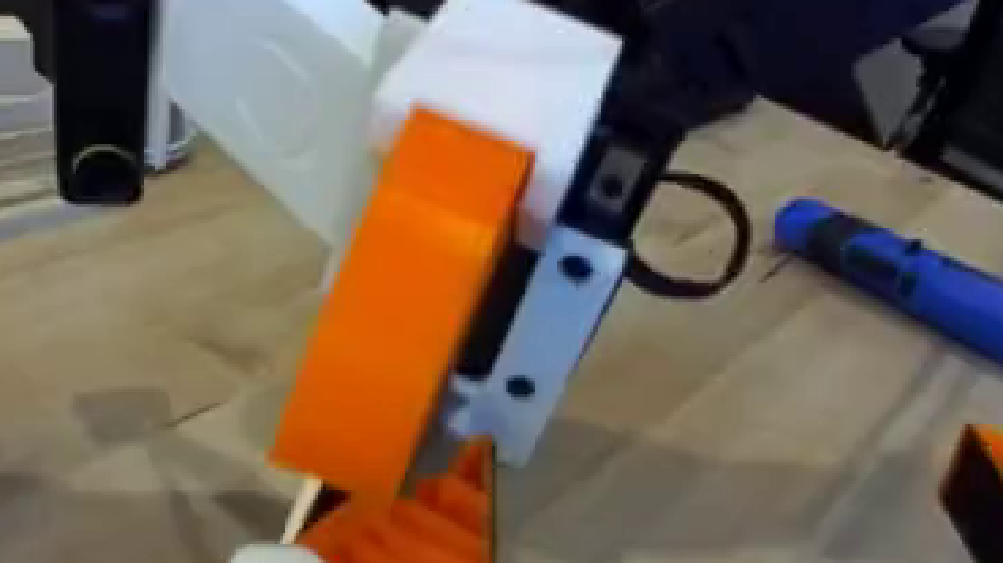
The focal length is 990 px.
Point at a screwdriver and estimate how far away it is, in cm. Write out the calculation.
Location: (996, 316)
Endpoints: (931, 326), (961, 265)
Apparent size = √((961 - 931)² + (326 - 265)²) = 68 px
Physical size ≈ 4.1 cm
Distance = focal length · physical size / apparent size = 990 · 4.1 / 68 = 59.7 cm
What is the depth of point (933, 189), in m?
0.858
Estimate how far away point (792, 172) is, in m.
0.811
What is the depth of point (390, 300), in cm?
13.3
